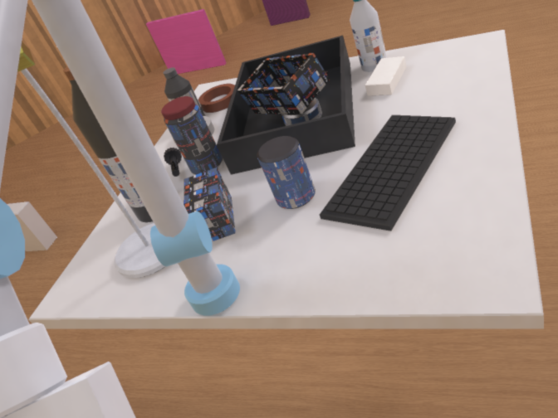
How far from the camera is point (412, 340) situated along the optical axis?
67.34 inches

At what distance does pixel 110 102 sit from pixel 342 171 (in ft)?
1.526

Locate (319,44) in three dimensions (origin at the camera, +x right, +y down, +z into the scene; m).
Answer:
(0.098, -0.399, 1.278)

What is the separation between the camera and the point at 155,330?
214.1 centimetres

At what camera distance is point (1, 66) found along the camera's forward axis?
0.440 metres

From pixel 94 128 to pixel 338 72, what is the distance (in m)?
0.618

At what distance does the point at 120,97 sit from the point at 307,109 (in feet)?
1.774

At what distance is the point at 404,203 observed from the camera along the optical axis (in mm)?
833

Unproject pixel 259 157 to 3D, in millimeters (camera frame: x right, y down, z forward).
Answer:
(-32, -87, 888)

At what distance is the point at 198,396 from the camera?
182.8cm

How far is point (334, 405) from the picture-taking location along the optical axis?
1.628 meters

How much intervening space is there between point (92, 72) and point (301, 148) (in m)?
0.490

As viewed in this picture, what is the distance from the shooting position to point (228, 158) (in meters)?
1.062

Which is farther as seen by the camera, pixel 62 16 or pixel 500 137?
pixel 500 137

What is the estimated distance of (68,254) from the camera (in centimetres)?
277.6

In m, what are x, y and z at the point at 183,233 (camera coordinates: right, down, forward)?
(-0.129, 0.033, 0.722)

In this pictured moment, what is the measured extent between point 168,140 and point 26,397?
1006mm

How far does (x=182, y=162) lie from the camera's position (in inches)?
47.02

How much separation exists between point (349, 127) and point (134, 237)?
1.478 feet
